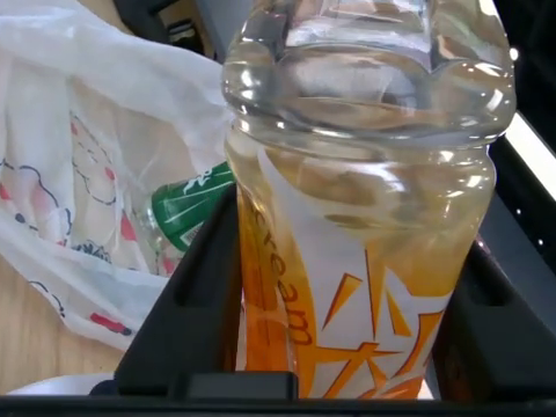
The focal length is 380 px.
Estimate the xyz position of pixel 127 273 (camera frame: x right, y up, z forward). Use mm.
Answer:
(-106, -46, 276)

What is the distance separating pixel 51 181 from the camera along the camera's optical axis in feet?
0.873

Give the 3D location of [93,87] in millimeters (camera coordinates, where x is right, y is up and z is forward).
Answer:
(-165, 109, 350)

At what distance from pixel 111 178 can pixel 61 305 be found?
0.156 metres

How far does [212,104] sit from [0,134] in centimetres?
23.7

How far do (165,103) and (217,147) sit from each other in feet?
0.250

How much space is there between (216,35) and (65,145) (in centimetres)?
40.2

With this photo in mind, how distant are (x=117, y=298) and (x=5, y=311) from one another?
0.212 feet

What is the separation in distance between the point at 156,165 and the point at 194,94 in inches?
3.56

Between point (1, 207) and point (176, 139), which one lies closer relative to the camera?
point (1, 207)

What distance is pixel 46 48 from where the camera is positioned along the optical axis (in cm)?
26.8

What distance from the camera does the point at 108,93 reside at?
0.367 m

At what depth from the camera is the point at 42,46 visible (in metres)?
0.264

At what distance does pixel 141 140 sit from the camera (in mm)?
428

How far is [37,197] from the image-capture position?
0.246 metres

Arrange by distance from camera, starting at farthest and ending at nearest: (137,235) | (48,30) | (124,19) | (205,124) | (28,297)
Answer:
1. (124,19)
2. (205,124)
3. (137,235)
4. (48,30)
5. (28,297)

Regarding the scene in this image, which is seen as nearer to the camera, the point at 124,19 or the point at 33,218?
the point at 33,218

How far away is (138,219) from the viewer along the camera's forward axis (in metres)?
0.353

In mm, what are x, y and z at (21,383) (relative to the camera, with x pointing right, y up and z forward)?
(-122, -84, 188)

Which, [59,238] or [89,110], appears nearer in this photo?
[59,238]

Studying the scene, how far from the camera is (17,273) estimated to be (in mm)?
213

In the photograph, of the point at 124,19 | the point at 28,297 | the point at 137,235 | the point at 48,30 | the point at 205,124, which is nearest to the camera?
the point at 28,297

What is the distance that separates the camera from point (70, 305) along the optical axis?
22.0cm
